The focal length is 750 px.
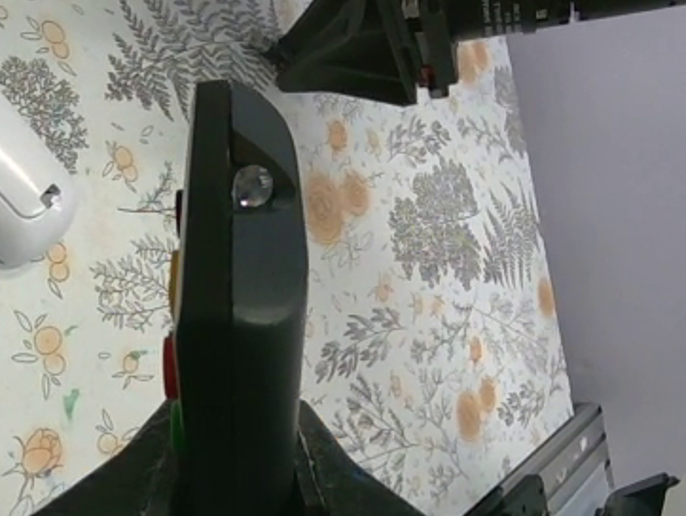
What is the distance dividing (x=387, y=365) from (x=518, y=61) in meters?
0.447

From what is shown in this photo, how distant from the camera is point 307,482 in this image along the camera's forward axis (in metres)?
0.095

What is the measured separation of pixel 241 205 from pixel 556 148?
0.764 metres

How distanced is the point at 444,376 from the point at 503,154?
0.824 ft

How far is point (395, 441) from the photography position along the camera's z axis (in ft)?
1.593

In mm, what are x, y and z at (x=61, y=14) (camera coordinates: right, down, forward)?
(-122, -106, 318)

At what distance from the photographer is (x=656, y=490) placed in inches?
20.15

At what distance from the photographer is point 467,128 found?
655 mm

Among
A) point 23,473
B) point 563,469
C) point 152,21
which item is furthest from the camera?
point 563,469

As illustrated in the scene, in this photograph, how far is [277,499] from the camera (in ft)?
0.283

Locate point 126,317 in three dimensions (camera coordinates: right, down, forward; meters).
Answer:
(-0.095, 0.026, 0.318)

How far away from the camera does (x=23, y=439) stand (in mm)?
266

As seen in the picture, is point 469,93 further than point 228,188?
Yes

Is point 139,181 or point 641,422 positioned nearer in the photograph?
point 139,181

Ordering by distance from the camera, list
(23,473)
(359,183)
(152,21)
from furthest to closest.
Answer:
(359,183) → (152,21) → (23,473)

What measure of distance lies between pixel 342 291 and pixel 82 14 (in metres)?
0.219

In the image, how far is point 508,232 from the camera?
0.700 m

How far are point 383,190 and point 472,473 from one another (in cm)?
22.6

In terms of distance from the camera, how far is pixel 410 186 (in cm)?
55.8

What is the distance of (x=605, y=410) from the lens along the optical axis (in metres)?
0.811

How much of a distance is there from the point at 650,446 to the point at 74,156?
68.9 cm

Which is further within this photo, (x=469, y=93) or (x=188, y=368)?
(x=469, y=93)

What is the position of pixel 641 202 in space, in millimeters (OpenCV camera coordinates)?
(287, -52, 768)
